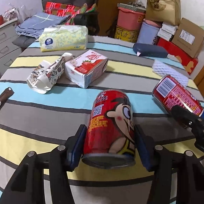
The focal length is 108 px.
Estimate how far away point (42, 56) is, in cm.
22.6
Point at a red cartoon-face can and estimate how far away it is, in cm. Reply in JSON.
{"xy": [112, 125], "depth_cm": 9.2}
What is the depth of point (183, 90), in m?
0.13
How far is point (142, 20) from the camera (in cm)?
78.0
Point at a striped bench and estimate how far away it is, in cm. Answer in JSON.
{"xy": [24, 126], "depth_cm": 11.6}
